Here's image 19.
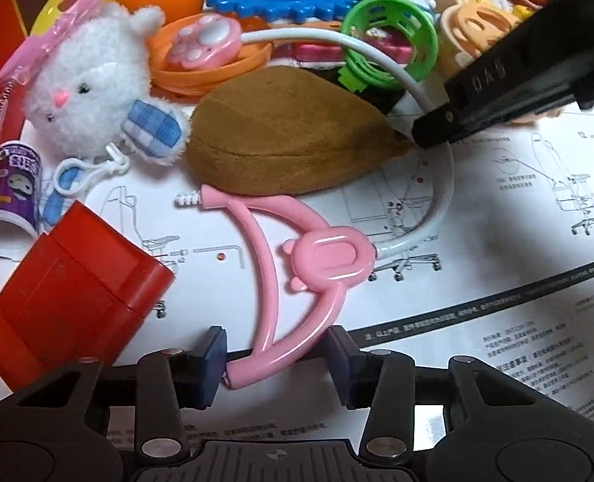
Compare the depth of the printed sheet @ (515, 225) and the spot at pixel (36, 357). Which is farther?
The printed sheet @ (515, 225).
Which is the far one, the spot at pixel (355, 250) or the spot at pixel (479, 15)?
The spot at pixel (479, 15).
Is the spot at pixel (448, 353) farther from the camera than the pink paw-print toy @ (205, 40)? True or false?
False.
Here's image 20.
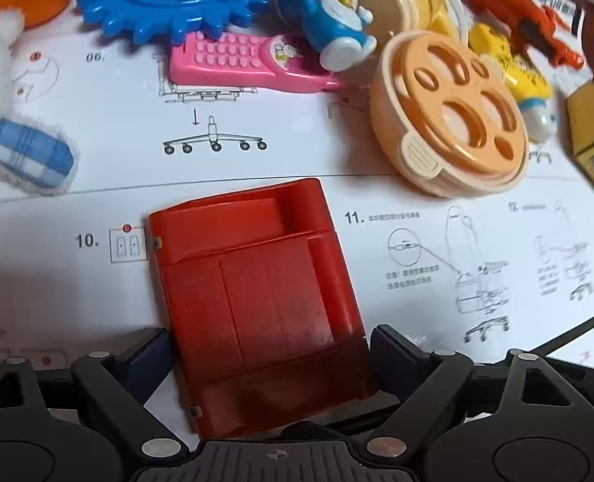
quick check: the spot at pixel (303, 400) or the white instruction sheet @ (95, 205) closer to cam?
The spot at pixel (303, 400).
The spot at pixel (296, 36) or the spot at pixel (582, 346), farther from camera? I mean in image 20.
The spot at pixel (582, 346).
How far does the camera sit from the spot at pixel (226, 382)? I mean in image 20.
13.6 cm.
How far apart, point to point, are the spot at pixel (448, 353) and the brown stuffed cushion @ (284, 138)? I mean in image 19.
13.3 cm.
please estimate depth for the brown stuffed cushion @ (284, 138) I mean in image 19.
18.7 cm.
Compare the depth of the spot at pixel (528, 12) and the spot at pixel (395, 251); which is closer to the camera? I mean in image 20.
The spot at pixel (395, 251).
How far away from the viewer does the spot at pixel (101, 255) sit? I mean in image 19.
17.1 cm.
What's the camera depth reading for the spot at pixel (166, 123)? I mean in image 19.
18.2 cm.
